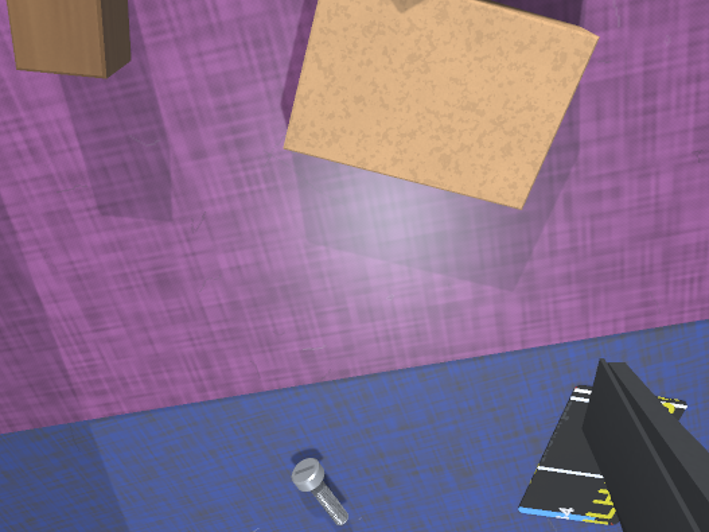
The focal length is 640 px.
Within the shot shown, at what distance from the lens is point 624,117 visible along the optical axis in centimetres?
22.9

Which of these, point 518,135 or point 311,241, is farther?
point 311,241

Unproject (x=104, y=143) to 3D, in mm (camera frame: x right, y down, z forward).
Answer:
(-92, -45, 231)

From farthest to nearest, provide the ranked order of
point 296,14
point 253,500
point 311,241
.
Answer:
point 253,500, point 311,241, point 296,14

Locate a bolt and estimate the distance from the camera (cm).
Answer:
(312, 480), 30.2 cm

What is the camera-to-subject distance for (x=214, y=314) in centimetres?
26.9

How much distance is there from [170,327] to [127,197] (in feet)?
0.203

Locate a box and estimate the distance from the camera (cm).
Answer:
[433,84], 20.1 cm

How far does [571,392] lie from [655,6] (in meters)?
0.166

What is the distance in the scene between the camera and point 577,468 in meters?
0.318

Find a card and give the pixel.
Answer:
(575, 469)

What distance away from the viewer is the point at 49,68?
0.623ft

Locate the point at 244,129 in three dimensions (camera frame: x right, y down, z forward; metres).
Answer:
(-0.040, -0.049, 0.229)

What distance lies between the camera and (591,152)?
235 mm

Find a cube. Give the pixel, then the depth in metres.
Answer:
(67, 20), 0.183 metres

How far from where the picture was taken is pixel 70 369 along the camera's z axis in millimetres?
283

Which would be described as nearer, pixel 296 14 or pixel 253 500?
pixel 296 14

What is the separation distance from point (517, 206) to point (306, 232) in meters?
0.081

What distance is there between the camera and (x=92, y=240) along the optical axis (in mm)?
251

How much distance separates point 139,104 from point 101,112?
14 mm

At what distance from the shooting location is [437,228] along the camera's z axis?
9.84 inches
